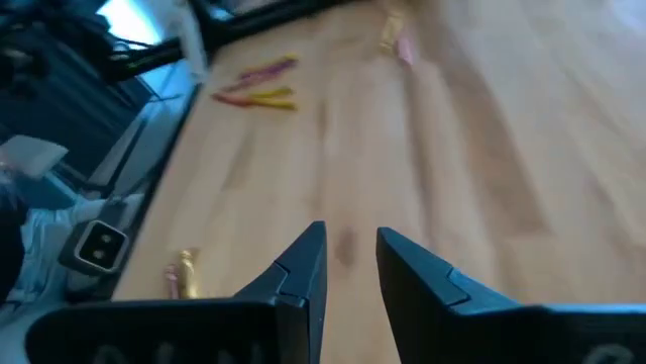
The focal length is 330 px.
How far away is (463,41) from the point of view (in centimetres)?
38.6

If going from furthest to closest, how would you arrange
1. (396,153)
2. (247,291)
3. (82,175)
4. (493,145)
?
(82,175) > (396,153) > (493,145) > (247,291)

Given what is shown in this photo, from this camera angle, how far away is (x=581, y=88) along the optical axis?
29.3cm

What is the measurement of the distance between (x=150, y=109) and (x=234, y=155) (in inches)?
98.96

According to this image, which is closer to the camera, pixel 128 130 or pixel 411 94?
pixel 411 94

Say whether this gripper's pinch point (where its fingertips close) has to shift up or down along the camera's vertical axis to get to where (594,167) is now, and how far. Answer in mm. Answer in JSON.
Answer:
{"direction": "up", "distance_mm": 30}

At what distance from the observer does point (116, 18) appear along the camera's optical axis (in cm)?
65.7

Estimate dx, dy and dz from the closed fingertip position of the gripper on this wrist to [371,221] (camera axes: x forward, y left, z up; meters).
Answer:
(0.175, -0.027, -0.015)

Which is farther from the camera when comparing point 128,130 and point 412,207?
point 128,130

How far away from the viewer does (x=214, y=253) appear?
322 millimetres

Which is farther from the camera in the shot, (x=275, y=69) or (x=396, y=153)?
(x=275, y=69)

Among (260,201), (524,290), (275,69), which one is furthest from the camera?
(275,69)

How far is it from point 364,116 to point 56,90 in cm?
266.2

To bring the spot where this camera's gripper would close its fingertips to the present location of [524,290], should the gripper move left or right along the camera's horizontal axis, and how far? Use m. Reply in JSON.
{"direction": "right", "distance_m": 0.119}

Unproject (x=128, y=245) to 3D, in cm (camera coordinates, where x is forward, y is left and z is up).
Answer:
(35.8, 22.0, -6.8)

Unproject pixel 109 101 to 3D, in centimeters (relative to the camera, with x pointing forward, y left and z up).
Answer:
(251.9, 170.2, 63.0)

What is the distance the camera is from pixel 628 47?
0.303 meters

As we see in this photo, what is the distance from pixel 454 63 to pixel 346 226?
0.751ft

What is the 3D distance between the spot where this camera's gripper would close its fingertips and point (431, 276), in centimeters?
4.0

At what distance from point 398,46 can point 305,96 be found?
0.451 ft

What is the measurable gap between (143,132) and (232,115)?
2.207 m

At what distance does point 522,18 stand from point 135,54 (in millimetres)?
677

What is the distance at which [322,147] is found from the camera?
0.360 m

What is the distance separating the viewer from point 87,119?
2.287 metres

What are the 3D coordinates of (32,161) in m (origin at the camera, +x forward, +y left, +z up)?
(0.790, 0.722, 0.053)

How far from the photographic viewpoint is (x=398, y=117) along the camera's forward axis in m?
0.348

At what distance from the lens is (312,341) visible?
0.068m
